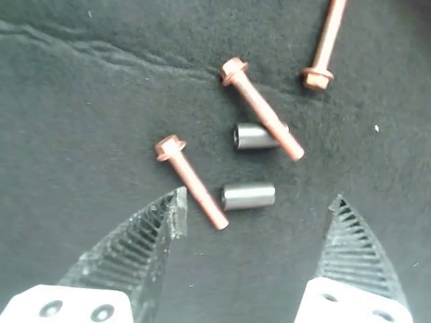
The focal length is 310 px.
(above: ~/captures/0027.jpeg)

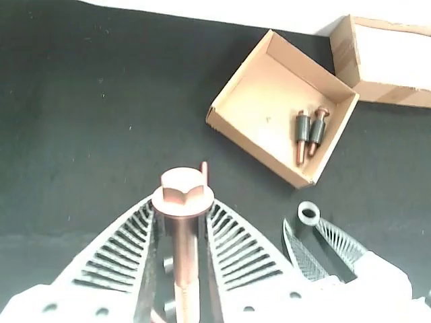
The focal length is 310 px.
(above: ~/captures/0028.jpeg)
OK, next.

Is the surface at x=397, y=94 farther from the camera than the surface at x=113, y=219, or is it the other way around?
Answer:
The surface at x=397, y=94
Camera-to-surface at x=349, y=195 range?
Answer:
0.417 m
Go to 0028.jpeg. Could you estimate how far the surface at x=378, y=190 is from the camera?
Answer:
0.429 m
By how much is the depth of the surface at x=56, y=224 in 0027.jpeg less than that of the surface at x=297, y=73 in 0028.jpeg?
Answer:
0.261 m
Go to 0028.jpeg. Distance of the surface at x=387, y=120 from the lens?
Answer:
0.476 m
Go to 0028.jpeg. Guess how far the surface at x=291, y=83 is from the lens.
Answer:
0.462 m
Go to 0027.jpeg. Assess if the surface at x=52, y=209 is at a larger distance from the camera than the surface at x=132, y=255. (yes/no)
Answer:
Yes
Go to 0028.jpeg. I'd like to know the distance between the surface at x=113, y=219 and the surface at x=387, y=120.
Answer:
0.424 m
